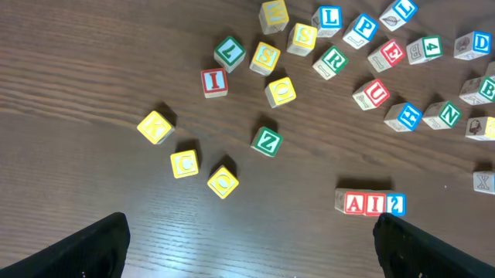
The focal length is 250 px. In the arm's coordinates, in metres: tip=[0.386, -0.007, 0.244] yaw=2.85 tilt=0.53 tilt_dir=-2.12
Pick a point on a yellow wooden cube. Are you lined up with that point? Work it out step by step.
Yellow wooden cube: at (222, 182)
Spot straight below the gripper: (221, 174)
Gap right in the picture ≈ 0.001 m
Gap up in the picture ≈ -0.010 m
Picture right, in the arm's axes = (cos(yaw), sin(yaw)) = (cos(2.85), sin(2.85)) = (-0.958, 0.287)
Picture up, in the arm's axes = (-sin(yaw), cos(yaw)) = (-0.287, -0.958)
Move = gap right × picture right + gap up × picture up = 0.001 × (-0.958, 0.287) + (-0.010) × (-0.287, -0.958) = (0.002, 0.010) m
Goal = tip + move = (0.386, -0.007) + (0.002, 0.010) = (0.388, 0.003) m
Distance to move = √(0.002² + 0.010²) = 0.010 m
Lined up (within 0.02 m)? 0.010 < 0.02, so yes
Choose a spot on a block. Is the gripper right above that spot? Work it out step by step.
Block: at (155, 127)
Spot straight below the gripper: (221, 174)
Gap right in the picture ≈ -0.081 m
Gap up in the picture ≈ 0.056 m
Picture right, in the arm's axes = (cos(yaw), sin(yaw)) = (cos(2.85), sin(2.85)) = (-0.958, 0.287)
Picture up, in the arm's axes = (-sin(yaw), cos(yaw)) = (-0.287, -0.958)
Move = gap right × picture right + gap up × picture up = -0.081 × (-0.958, 0.287) + 0.056 × (-0.287, -0.958) = (0.062, -0.077) m
Goal = tip + move = (0.386, -0.007) + (0.062, -0.077) = (0.448, -0.084) m
Distance to move = √(0.062² + (-0.077)²) = 0.099 m
Lined up (within 0.02 m)? 0.099 ≥ 0.02, so no
